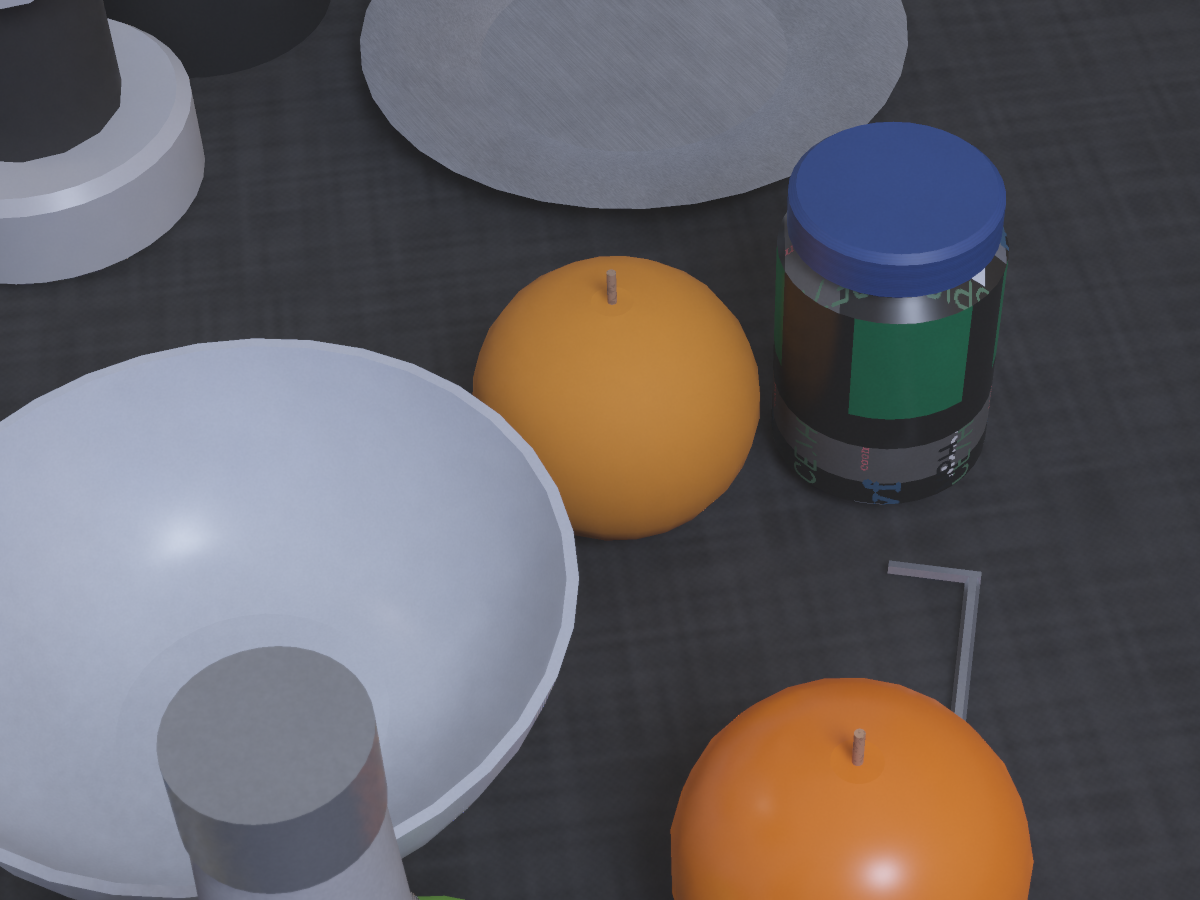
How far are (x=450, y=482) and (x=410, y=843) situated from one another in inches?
4.82

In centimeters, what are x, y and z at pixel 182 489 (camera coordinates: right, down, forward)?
(-11.3, 1.1, 62.8)

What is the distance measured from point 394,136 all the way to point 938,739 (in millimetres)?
339

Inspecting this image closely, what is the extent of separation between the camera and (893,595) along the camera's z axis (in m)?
0.63

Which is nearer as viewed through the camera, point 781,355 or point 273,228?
point 781,355

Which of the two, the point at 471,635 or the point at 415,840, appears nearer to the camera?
the point at 415,840

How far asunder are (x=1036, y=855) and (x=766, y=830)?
0.10 meters

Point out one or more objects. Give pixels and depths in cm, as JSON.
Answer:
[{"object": "jar", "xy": [887, 311], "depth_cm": 59.0}, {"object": "bowl", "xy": [252, 548], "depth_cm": 63.1}]

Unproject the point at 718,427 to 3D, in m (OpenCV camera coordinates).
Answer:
(0.031, -0.006, 0.603)

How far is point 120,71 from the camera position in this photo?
0.74 m

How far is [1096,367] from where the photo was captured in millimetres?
682

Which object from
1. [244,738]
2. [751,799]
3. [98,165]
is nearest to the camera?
[244,738]

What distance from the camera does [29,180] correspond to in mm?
702

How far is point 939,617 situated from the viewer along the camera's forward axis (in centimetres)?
62.1

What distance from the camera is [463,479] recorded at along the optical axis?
1.999ft

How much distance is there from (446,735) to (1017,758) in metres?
0.14

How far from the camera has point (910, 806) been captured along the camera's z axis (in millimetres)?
493

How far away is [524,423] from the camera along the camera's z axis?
1.970ft
